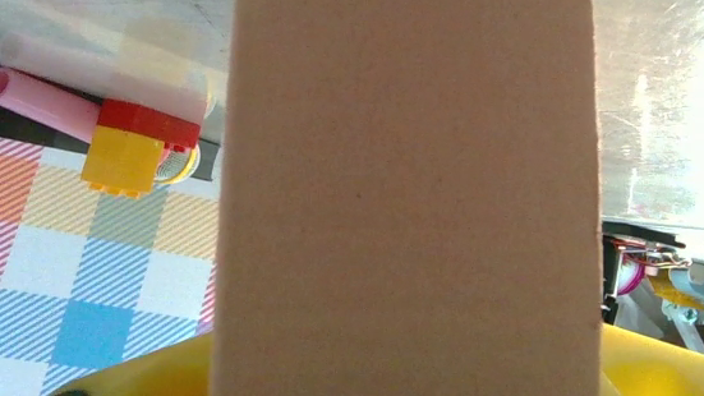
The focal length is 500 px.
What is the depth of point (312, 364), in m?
0.052
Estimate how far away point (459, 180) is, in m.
0.055
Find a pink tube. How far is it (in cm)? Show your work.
Pixel: (30, 97)
Edges: (38, 122), (53, 85)
Apparent size = √((53 - 38)² + (122 - 85)²) = 40 px
Real size ≈ 2.5 cm
Depth = focal length × real size / apparent size = 500 × 2.5 / 40 = 31.2 cm
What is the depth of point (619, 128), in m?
0.130
